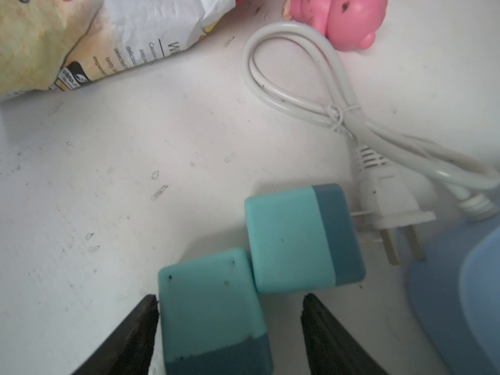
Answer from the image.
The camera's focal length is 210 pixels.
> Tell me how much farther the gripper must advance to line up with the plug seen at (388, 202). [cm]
3.0
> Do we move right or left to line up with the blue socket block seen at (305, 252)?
right
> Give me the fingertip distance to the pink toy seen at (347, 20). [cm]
16.6
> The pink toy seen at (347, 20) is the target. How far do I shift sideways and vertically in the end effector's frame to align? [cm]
right: 7.4; up: 11.3
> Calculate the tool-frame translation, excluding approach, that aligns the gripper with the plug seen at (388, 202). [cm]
right: 8.2; up: 3.1
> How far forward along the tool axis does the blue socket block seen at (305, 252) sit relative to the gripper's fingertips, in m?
0.005
